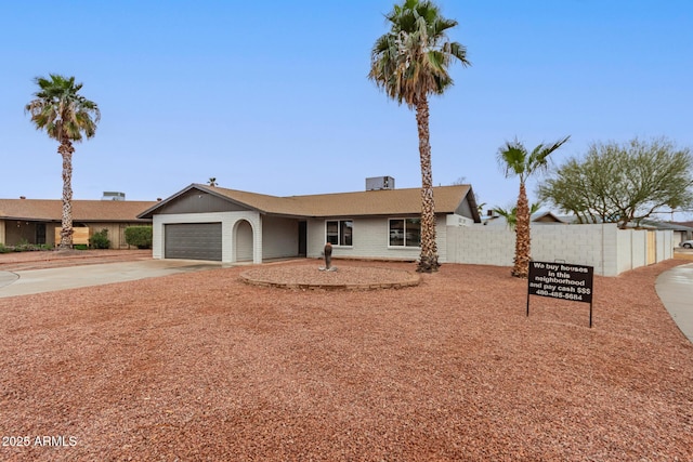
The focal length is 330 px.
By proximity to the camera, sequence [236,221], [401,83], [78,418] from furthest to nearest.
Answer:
[236,221]
[401,83]
[78,418]

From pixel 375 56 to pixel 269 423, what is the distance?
46.1 feet

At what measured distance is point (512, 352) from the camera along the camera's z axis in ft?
15.0

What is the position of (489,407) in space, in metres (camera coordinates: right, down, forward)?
(1.38, 1.70, 3.12)

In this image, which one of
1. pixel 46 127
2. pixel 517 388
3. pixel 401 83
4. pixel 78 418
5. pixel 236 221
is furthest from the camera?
pixel 46 127

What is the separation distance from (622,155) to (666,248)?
7108mm

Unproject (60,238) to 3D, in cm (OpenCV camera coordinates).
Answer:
(-2106, 56, 2391)

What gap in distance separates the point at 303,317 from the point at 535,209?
33.3 ft

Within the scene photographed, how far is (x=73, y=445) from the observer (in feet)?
8.40

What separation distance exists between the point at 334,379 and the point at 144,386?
2050 millimetres

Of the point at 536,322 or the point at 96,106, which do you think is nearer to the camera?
the point at 536,322

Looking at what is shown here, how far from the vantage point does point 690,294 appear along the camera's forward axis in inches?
359

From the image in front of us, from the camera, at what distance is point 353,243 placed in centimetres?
1864

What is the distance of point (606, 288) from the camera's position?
9805mm

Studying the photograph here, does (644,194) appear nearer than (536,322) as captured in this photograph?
No

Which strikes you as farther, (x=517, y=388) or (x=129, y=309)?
(x=129, y=309)

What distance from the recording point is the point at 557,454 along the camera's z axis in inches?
97.5

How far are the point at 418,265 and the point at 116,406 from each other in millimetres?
11052

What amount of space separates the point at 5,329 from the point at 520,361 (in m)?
8.10

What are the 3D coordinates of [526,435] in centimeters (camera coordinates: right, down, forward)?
(150, 170, 270)

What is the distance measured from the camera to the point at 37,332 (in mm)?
5312

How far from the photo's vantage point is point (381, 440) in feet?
8.61

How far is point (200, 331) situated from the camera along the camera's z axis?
5398mm
